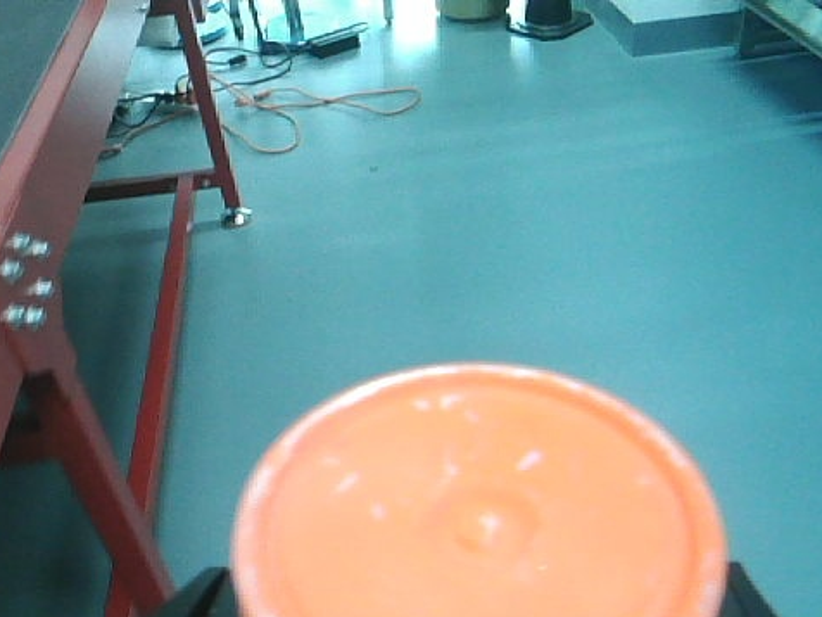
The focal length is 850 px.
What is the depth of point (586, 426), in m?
0.099
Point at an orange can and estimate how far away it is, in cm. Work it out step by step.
Location: (480, 548)
Opposite edges: (239, 597), (720, 597)
Size in the image = 720 - 239 = 481 px
True size ≈ 4.8 cm
Depth = focal length · true size / size in the image = 850 · 4.8 / 481 = 8.5 cm
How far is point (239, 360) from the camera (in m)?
1.751
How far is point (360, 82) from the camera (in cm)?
274.7
